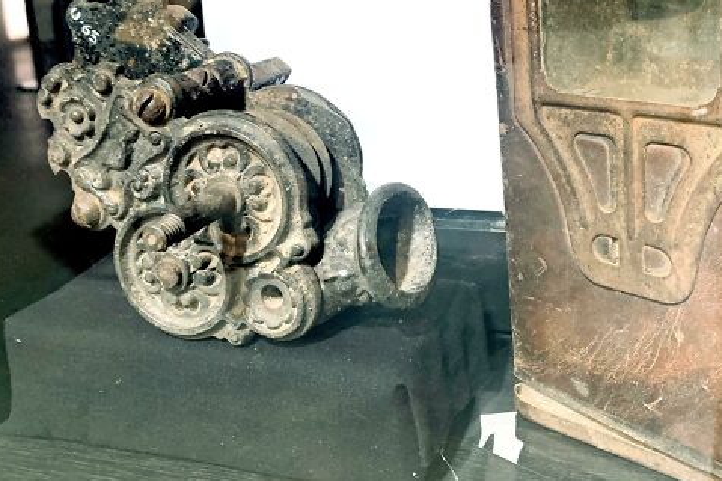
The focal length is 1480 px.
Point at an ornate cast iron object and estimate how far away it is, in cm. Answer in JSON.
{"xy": [222, 180], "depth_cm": 72.0}
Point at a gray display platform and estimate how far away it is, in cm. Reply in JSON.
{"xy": [252, 389], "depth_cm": 71.8}
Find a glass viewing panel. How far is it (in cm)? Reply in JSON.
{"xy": [633, 32], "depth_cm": 64.5}
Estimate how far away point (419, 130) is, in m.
0.815
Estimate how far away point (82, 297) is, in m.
0.780
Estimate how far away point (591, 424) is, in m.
0.715
